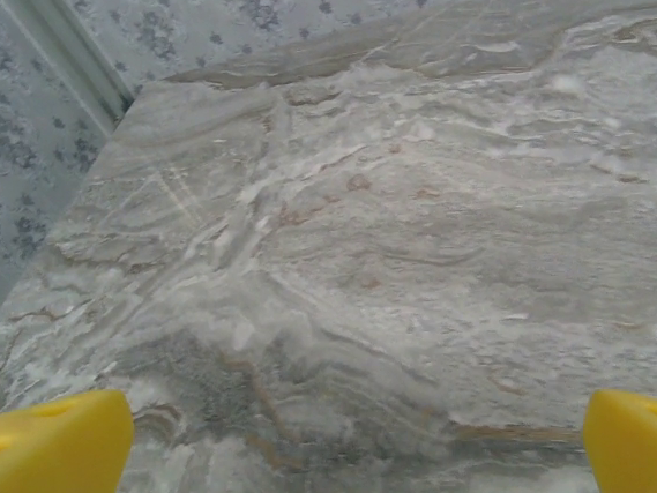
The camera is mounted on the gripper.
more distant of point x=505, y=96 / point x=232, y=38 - Point x=232, y=38.
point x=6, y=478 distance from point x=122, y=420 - 3.1 centimeters.
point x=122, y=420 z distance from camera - 9.5 centimeters.
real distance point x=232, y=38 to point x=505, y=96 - 32.1 centimeters.
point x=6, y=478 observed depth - 6.5 centimeters.
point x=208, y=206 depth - 29.5 centimeters.
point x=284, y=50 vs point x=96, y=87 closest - Point x=284, y=50.
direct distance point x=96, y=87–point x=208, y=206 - 32.7 centimeters.
